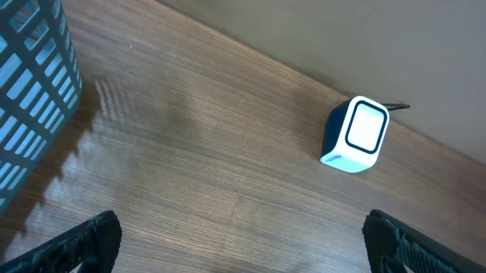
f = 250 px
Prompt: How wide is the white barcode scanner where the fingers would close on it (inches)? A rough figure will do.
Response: approximately 4 in

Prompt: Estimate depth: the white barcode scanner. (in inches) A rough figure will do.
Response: approximately 17 in

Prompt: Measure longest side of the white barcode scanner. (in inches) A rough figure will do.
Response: approximately 5 in

